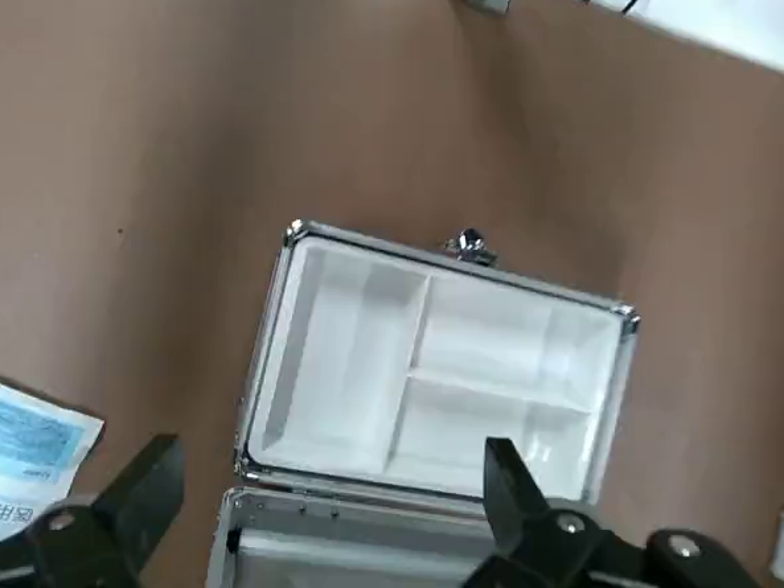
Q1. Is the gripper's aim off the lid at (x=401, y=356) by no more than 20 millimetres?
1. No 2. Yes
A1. 1

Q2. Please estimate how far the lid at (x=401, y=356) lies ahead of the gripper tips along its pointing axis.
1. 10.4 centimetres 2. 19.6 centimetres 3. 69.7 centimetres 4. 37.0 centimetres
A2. 2

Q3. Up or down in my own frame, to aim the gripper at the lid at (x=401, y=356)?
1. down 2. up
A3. 1

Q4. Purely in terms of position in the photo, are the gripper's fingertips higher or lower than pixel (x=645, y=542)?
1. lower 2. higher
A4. 2

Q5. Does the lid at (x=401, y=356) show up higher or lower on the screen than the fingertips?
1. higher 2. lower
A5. 1

